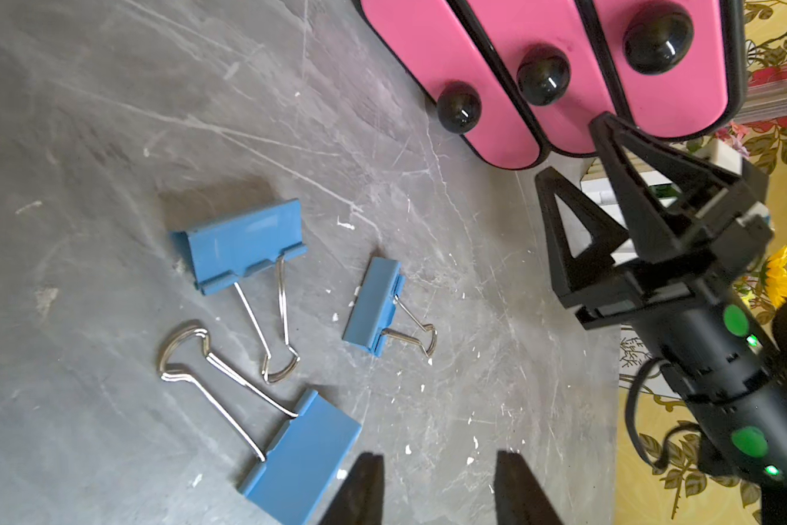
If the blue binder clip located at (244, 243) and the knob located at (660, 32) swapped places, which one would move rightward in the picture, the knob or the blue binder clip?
The blue binder clip

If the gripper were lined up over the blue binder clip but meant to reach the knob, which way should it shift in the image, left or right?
Right

